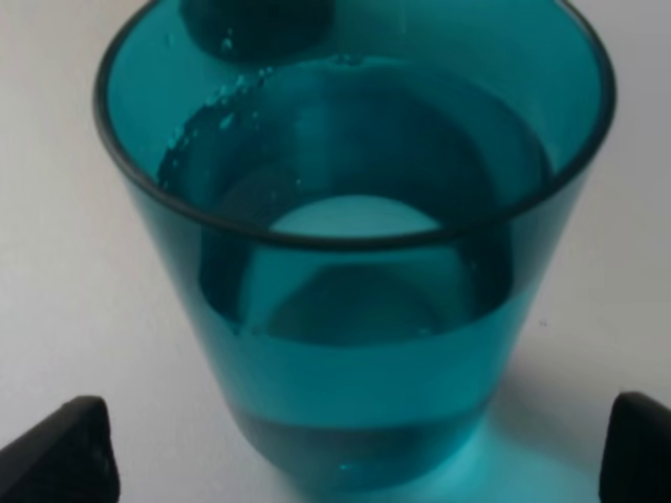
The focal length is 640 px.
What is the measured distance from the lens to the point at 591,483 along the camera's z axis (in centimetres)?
15.6

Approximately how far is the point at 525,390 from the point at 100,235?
136mm

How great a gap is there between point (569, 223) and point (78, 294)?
15.2cm

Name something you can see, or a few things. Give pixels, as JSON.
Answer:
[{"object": "teal cup", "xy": [356, 315]}]

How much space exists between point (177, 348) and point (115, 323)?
0.82 inches

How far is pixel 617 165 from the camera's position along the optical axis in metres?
0.217

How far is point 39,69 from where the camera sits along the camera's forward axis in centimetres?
25.6

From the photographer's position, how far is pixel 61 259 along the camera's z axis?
20.0cm

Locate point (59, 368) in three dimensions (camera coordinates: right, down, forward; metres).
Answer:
(-0.076, 0.032, 0.177)

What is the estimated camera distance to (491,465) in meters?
0.159

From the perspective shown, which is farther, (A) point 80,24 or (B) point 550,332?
(A) point 80,24

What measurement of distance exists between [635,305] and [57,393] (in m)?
0.162

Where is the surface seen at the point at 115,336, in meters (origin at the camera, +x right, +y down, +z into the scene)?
(-0.063, 0.024, 0.182)

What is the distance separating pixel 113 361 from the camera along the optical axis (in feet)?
0.584

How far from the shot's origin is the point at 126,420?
168 mm

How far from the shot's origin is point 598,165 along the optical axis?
21.8 centimetres

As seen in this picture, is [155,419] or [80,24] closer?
[155,419]
